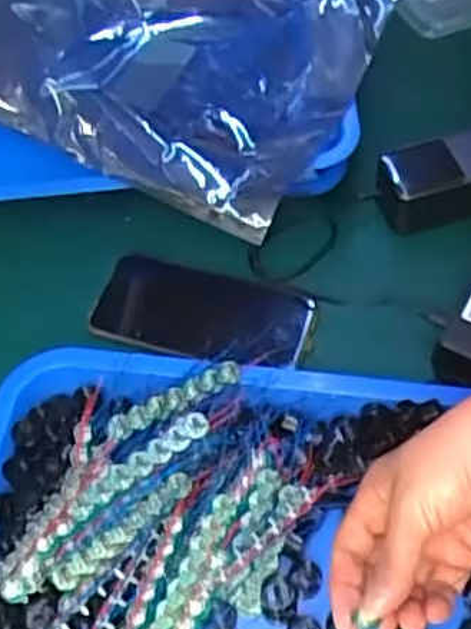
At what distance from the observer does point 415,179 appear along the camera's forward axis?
24.60 inches

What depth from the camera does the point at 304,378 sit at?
1.822ft

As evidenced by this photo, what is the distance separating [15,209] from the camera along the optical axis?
626mm

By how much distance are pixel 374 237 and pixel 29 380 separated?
0.950 feet

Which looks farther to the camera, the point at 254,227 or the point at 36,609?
the point at 254,227

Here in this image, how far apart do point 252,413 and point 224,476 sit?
5.0 centimetres

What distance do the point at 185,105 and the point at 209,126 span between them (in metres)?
0.037

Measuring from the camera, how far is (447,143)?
64.1cm

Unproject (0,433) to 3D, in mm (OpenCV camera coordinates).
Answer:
(-157, 79, 555)

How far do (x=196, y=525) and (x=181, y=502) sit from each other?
0.017m

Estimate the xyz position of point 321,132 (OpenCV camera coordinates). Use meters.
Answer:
(0.066, -0.139, 0.614)

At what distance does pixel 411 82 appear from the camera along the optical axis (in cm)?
85.9

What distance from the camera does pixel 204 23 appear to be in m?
0.641

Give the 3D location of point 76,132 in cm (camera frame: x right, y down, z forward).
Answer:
(-12.2, -14.0, 62.5)

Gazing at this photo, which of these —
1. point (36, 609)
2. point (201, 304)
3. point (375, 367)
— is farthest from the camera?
point (201, 304)

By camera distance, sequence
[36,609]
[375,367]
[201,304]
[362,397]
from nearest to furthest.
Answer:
1. [36,609]
2. [362,397]
3. [375,367]
4. [201,304]

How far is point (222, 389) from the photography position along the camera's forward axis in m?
0.548

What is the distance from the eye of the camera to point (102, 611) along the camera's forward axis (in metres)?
0.487

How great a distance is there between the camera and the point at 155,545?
49.8 centimetres

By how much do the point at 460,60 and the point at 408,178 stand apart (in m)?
0.303

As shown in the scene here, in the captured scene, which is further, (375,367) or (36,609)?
(375,367)

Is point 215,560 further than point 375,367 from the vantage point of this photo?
No

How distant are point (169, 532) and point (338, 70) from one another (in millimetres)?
369
